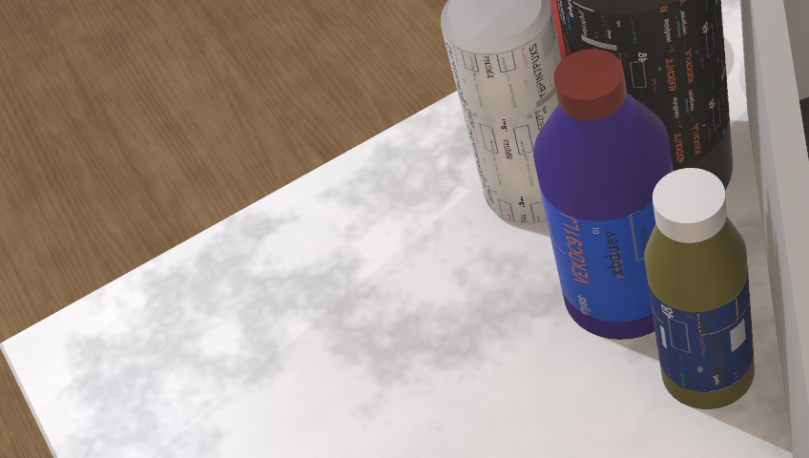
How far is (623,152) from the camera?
717 millimetres

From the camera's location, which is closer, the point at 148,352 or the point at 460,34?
the point at 460,34

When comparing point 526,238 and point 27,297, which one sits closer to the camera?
point 526,238

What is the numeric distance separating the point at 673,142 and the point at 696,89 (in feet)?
0.106

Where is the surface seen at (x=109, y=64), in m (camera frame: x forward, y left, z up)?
(2.186, 0.392, 0.218)

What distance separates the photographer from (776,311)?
768 millimetres

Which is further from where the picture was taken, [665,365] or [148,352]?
[148,352]

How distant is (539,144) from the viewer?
0.742 metres

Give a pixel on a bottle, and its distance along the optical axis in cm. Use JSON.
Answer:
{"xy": [601, 193], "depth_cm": 72.3}

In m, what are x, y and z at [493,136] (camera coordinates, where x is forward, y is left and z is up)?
(0.810, -0.044, 0.045)

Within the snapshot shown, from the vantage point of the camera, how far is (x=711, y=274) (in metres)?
0.697

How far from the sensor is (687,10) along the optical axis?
0.739 m

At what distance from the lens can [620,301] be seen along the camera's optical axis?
78.2 cm

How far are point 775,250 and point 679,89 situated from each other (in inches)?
4.00

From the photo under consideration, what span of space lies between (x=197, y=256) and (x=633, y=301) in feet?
0.820

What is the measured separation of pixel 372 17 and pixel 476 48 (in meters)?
1.390

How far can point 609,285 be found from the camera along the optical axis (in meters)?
0.773

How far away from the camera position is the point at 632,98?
2.389 ft
